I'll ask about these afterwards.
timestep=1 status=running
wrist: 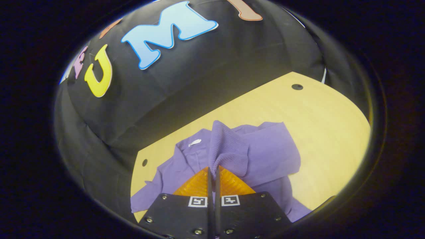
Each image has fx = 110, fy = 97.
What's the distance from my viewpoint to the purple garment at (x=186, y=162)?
32.4 centimetres
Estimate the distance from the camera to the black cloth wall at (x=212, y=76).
40.8 centimetres
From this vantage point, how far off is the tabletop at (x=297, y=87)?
33.4 centimetres
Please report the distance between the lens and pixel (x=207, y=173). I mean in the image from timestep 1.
11.9 centimetres
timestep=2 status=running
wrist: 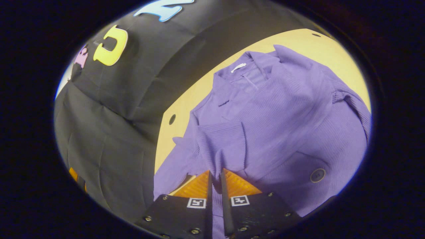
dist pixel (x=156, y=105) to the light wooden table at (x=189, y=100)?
28.6 centimetres
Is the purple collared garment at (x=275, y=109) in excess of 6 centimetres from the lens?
Yes
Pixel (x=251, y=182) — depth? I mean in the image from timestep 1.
17.4 centimetres
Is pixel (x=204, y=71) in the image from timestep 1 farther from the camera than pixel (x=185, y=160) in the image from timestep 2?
Yes
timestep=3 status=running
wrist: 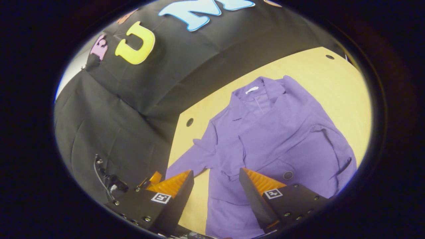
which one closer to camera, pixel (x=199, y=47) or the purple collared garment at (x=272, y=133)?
The purple collared garment at (x=272, y=133)
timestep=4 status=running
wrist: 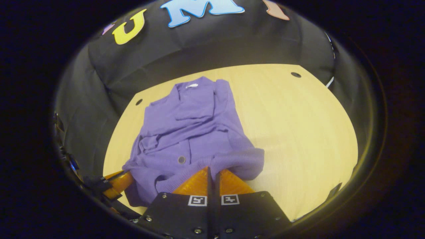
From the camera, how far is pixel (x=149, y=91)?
59.6 centimetres
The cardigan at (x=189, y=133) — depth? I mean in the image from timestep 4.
26.9 centimetres
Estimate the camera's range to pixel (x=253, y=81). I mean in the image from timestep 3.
37.8 centimetres
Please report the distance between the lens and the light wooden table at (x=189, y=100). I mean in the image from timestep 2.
43.3 centimetres
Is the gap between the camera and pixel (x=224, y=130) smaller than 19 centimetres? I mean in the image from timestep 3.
No
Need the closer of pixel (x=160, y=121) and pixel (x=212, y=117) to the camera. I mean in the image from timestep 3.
Pixel (x=212, y=117)
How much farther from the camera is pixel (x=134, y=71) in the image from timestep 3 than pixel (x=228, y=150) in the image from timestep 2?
28.0 centimetres
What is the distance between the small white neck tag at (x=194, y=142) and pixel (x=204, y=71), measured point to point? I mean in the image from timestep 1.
31.9 centimetres
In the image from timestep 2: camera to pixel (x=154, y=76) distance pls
41.6 centimetres
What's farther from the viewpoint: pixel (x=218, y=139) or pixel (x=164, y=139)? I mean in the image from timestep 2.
Pixel (x=164, y=139)
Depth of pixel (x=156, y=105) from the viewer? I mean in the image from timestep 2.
58.1 centimetres
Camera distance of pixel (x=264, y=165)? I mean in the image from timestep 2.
12.3 centimetres
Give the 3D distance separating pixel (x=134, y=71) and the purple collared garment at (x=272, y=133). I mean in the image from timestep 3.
74.5 centimetres
